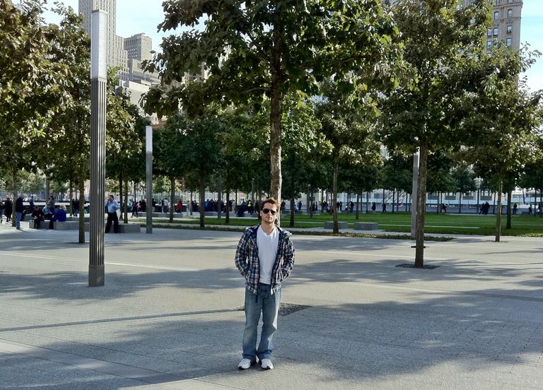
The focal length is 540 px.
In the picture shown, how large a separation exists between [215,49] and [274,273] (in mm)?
3719

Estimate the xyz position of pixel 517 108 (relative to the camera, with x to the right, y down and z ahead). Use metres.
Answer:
(6.61, -2.33, 14.44)

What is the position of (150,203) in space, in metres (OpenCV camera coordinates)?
(-5.20, 0.38, 23.17)

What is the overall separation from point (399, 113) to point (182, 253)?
277 inches

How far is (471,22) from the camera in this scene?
13.4m

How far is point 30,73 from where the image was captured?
9.28m

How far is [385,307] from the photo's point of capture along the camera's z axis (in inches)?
314

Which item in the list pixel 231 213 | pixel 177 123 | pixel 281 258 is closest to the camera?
pixel 281 258

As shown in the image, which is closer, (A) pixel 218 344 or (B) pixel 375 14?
(A) pixel 218 344

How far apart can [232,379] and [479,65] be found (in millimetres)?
10122

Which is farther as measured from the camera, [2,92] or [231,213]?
[231,213]

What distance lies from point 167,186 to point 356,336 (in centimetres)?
6588

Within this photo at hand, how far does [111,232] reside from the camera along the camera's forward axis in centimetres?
2284

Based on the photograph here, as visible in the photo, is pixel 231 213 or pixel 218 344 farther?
pixel 231 213

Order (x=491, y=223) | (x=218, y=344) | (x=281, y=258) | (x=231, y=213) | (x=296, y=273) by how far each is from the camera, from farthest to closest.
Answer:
(x=231, y=213), (x=491, y=223), (x=296, y=273), (x=218, y=344), (x=281, y=258)

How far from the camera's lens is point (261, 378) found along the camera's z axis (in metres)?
4.81

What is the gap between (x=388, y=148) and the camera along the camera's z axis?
44.9ft

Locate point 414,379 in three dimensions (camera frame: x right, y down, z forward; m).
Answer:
(1.28, 1.65, 4.82)

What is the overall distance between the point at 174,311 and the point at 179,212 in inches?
1523

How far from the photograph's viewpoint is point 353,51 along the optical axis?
8477mm

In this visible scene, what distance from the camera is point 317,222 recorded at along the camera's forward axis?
35.7m

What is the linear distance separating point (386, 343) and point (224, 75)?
16.9 feet

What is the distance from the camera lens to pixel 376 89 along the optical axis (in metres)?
8.94
